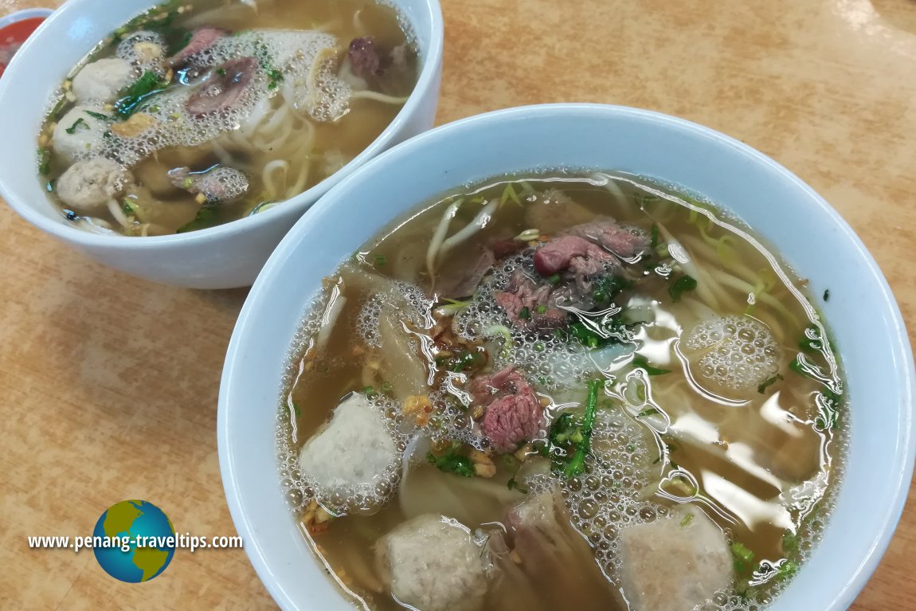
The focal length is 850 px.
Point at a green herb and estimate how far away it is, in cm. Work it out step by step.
Pixel: (573, 436)
Edges: (561, 471), (594, 380)
Span in the image = √((594 − 561)² + (471 − 380)²) = 97 px
Actual span ≈ 2.9 cm
Depth = focal length × actual span ÷ span in the image = 850 × 2.9 ÷ 97 = 25.4 cm
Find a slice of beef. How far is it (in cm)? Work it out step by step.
Pixel: (612, 236)
Edges: (566, 229), (647, 248)
Span in the image = √((647 − 566)² + (248 − 229)²) = 83 px
Actual span ≈ 2.7 cm
Depth = focal length × actual span ÷ span in the image = 850 × 2.7 ÷ 83 = 27.7 cm
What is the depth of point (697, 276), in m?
0.273
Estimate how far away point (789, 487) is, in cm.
24.0
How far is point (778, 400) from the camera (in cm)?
25.2
